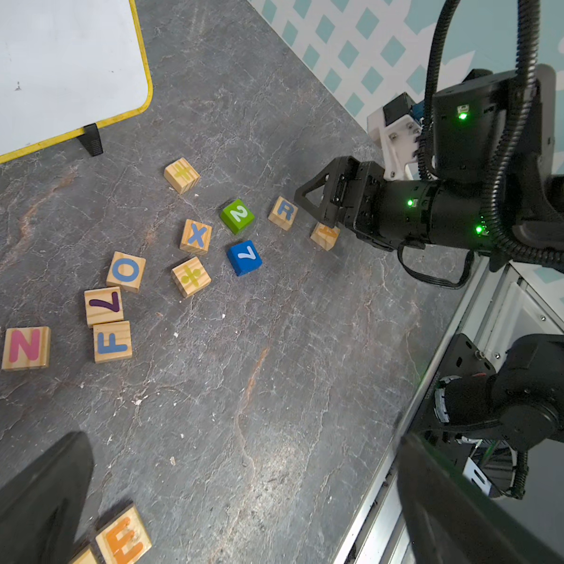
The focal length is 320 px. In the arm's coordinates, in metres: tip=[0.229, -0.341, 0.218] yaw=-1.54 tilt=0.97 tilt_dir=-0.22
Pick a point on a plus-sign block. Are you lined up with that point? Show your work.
Plus-sign block: at (191, 277)
Going straight down, the gripper lands at: (157, 444)
Offset right in the picture ≈ 0.016 m
Offset up in the picture ≈ 0.144 m
Picture right, in the arm's axes = (cos(yaw), sin(yaw)) = (cos(-1.54), sin(-1.54)) = (0.031, -1.000)
Picture up, in the arm's axes = (-sin(yaw), cos(yaw)) = (1.000, 0.031)
Move = offset right * picture right + offset up * picture up = 0.016 * (0.031, -1.000) + 0.144 * (1.000, 0.031) = (0.144, -0.012) m
Goal = tip + move = (0.229, -0.341) + (0.144, -0.012) = (0.373, -0.353) m
Length of the move = sqrt(0.144^2 + (-0.012)^2) = 0.144 m
Lined up (within 0.02 m)? 0.144 >= 0.02, so no
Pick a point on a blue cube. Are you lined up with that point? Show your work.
Blue cube: at (245, 259)
Going straight down, the gripper lands at: (157, 444)
Offset right in the picture ≈ 0.074 m
Offset up in the picture ≈ 0.172 m
Picture right, in the arm's axes = (cos(yaw), sin(yaw)) = (cos(-1.54), sin(-1.54)) = (0.031, -1.000)
Picture up, in the arm's axes = (-sin(yaw), cos(yaw)) = (1.000, 0.031)
Move = offset right * picture right + offset up * picture up = 0.074 * (0.031, -1.000) + 0.172 * (1.000, 0.031) = (0.174, -0.069) m
Goal = tip + move = (0.229, -0.341) + (0.174, -0.069) = (0.403, -0.410) m
Length of the move = sqrt(0.174^2 + (-0.069)^2) = 0.187 m
Lined up (within 0.02 m)? 0.187 >= 0.02, so no
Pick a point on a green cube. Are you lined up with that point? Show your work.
Green cube: at (238, 216)
Going straight down, the gripper lands at: (157, 444)
Offset right in the picture ≈ 0.067 m
Offset up in the picture ≈ 0.223 m
Picture right, in the arm's axes = (cos(yaw), sin(yaw)) = (cos(-1.54), sin(-1.54)) = (0.031, -1.000)
Picture up, in the arm's axes = (-sin(yaw), cos(yaw)) = (1.000, 0.031)
Move = offset right * picture right + offset up * picture up = 0.067 * (0.031, -1.000) + 0.223 * (1.000, 0.031) = (0.225, -0.060) m
Goal = tip + move = (0.229, -0.341) + (0.225, -0.060) = (0.454, -0.401) m
Length of the move = sqrt(0.225^2 + (-0.060)^2) = 0.233 m
Lined up (within 0.02 m)? 0.233 >= 0.02, so no
